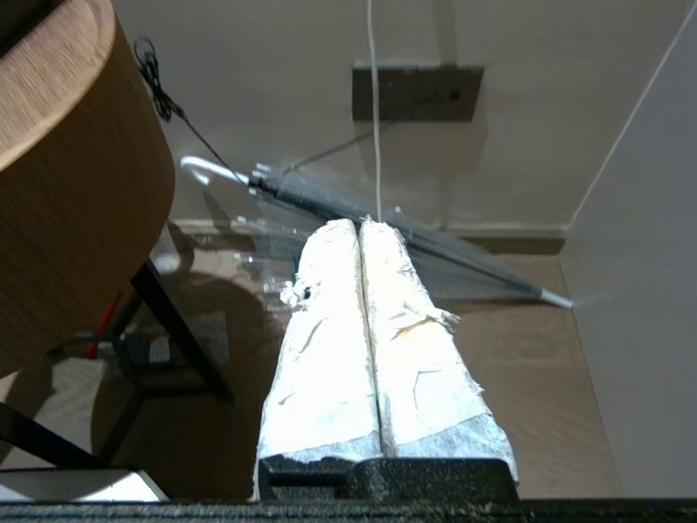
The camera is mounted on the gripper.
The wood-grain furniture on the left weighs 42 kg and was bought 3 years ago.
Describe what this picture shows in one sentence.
Two gripper fingers wrapped in worn white material point toward a clear umbrella lying in a corner by the wall, with a rounded wood-grain piece of furniture on the left.
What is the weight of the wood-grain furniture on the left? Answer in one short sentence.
The wood-grain furniture weighs 42 kg.
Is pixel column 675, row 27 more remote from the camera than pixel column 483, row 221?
Nope
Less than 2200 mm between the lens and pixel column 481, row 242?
Yep
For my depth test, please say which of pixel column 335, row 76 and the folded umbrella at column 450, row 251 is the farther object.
folded umbrella at column 450, row 251
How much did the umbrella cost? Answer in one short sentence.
I can't tell the umbrella's price from the photo.
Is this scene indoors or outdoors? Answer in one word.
Indoors
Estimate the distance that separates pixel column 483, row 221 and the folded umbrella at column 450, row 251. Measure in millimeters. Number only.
110
